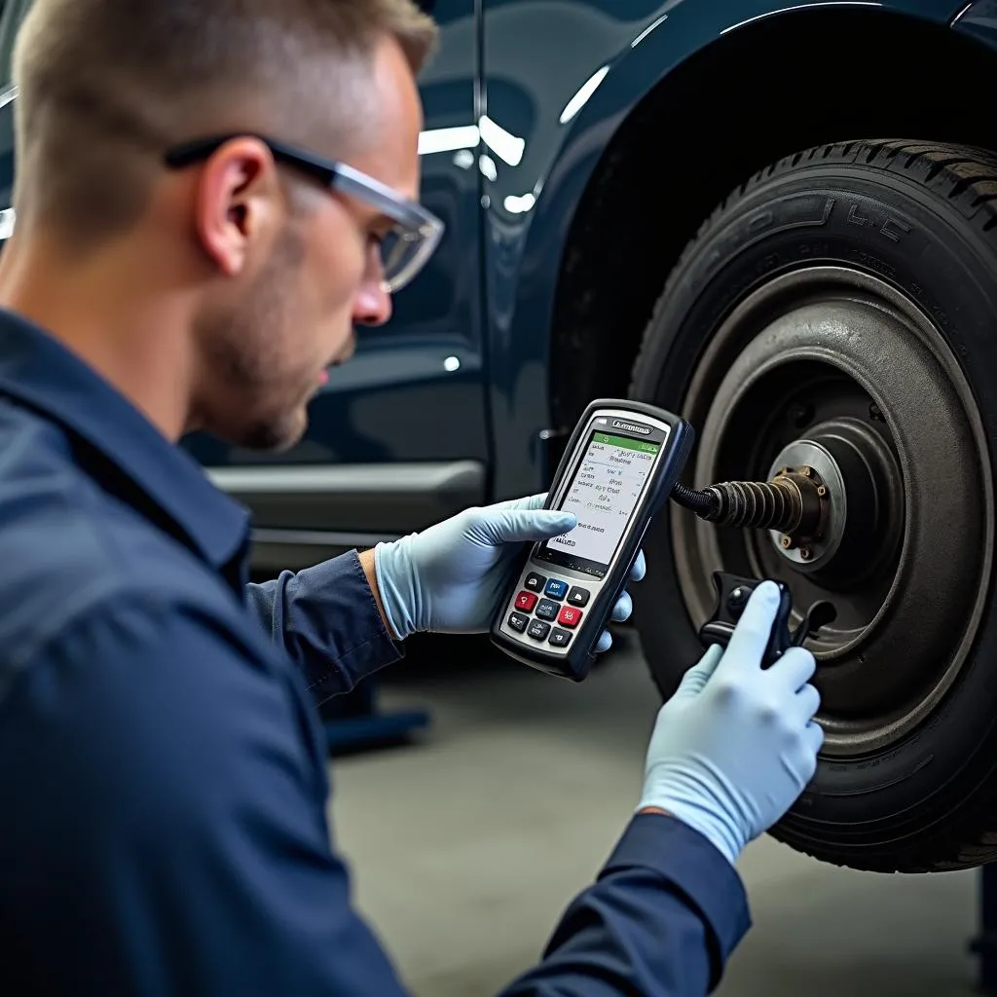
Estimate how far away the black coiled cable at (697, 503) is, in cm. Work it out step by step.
Edges: (674, 484), (715, 508)
True size ≈ 3.5 cm
Apparent size = √((715 − 674)² + (508 − 484)²) = 48 px
Focal length ≈ 1210 px
Depth = focal length × true size / apparent size = 1210 × 3.5 / 48 = 88.2 cm
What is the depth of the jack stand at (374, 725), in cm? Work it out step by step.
Edges: (323, 726), (427, 711)
True size ≈ 18.7 cm
Apparent size = √((427 − 323)² + (726 − 711)²) = 105 px
Depth = focal length × true size / apparent size = 1210 × 18.7 / 105 = 215.5 cm
